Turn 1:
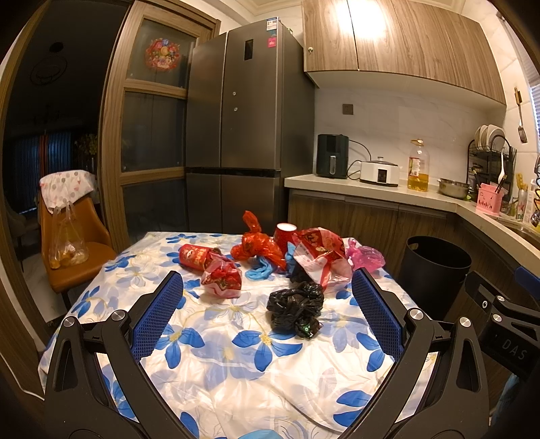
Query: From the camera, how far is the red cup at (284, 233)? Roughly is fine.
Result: 52 cm
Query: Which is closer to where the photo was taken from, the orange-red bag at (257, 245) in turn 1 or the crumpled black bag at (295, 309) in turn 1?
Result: The crumpled black bag
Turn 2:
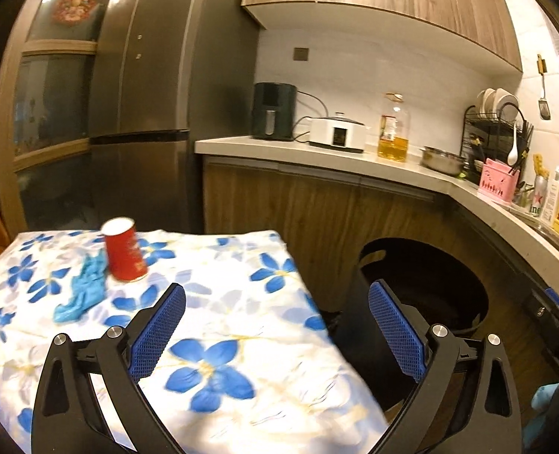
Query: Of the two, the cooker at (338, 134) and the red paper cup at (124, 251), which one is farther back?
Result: The cooker
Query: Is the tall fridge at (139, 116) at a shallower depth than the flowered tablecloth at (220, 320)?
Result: Nope
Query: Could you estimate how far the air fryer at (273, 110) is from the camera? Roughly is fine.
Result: 98 cm
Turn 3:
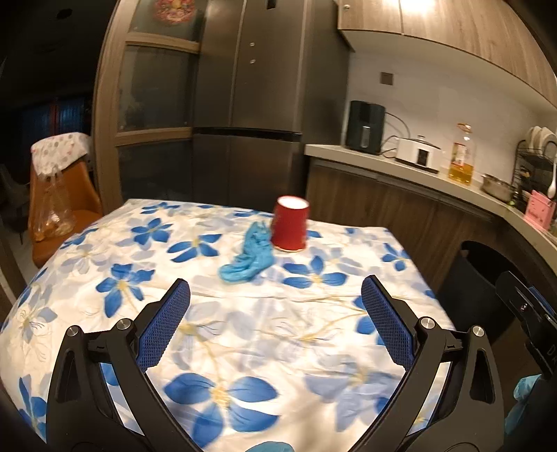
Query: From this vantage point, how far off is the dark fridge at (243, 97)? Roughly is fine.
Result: 88 cm
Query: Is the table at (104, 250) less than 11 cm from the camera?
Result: Nope
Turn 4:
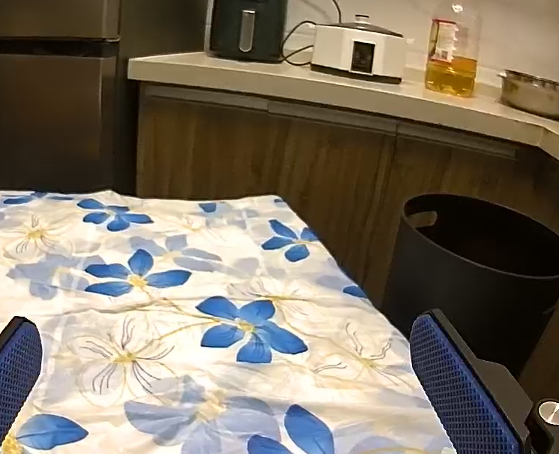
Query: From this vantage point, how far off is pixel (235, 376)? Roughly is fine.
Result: 33 cm
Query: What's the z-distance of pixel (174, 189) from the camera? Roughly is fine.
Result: 112 cm
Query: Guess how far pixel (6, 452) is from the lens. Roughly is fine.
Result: 22 cm
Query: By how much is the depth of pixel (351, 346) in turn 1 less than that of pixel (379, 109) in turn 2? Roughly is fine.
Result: 81 cm
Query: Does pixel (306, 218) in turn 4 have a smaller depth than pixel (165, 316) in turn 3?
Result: Nope
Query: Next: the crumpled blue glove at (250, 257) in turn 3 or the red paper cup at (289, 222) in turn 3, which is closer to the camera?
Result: The crumpled blue glove
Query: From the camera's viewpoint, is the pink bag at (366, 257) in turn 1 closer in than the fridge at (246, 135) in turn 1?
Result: Yep
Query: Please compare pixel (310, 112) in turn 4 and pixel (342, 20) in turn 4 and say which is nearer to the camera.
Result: Pixel (310, 112) in turn 4
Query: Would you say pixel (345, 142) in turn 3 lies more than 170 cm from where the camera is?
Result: Nope
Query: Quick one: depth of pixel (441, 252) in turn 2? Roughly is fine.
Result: 33 cm
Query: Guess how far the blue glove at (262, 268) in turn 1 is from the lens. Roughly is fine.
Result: 46 cm
